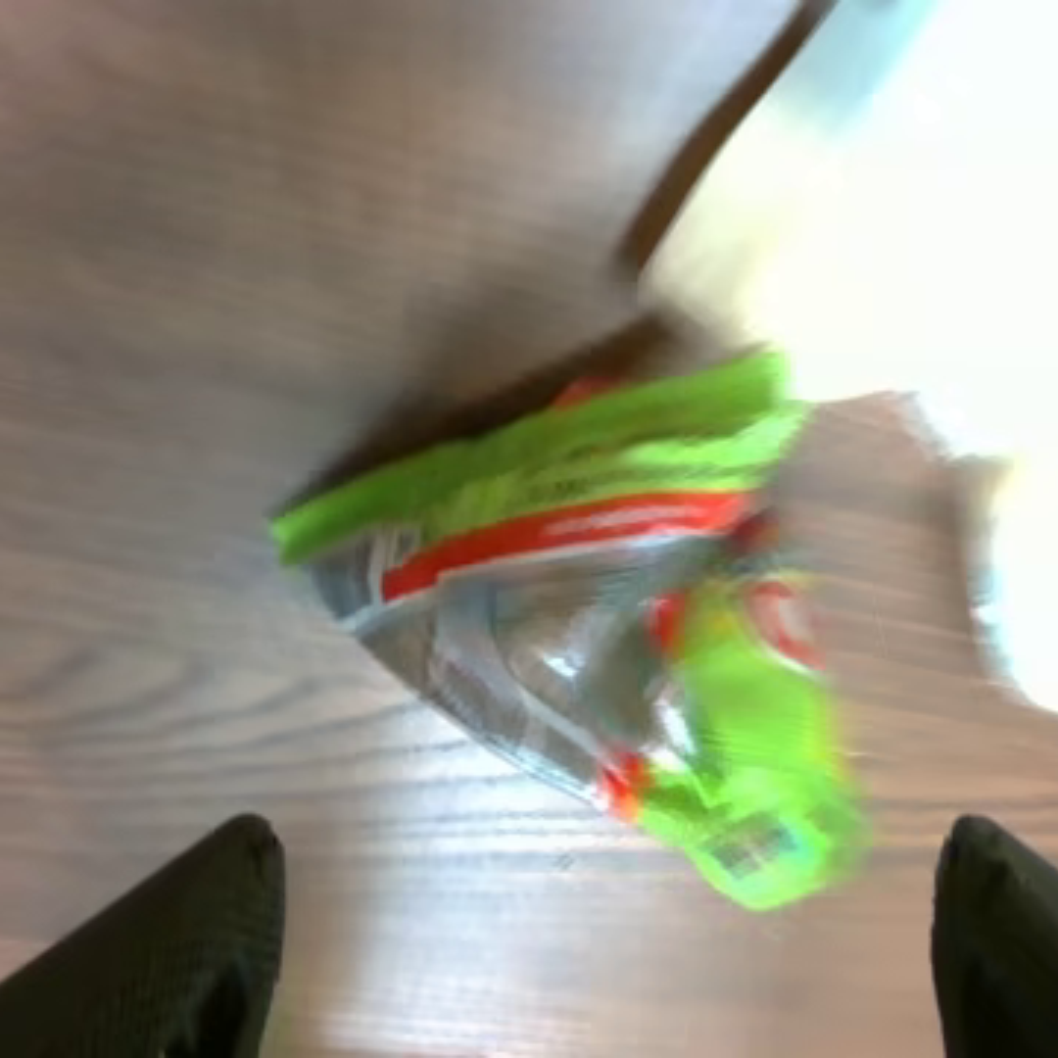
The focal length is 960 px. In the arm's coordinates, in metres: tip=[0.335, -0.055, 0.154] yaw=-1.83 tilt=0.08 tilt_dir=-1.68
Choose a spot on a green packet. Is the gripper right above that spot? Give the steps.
Green packet: at (504, 556)
Going straight down, the gripper lands at: (551, 448)
Offset right in the picture ~ -0.011 m
Offset up in the picture ~ -0.022 m
Picture right, in the arm's axes = (cos(yaw), sin(yaw)) = (cos(-1.83), sin(-1.83)) = (-0.256, -0.967)
Picture up, in the arm's axes = (-sin(yaw), cos(yaw)) = (0.967, -0.256)
Move = offset right * picture right + offset up * picture up = -0.011 * (-0.256, -0.967) + (-0.022) * (0.967, -0.256) = (-0.018, 0.016) m
Target = tip + move = (0.335, -0.055) + (-0.018, 0.016) = (0.317, -0.039) m
Length of the move = sqrt((-0.018)**2 + 0.016**2) = 0.024 m
Lined up (within 0.02 m)? 0.024 >= 0.02, so no
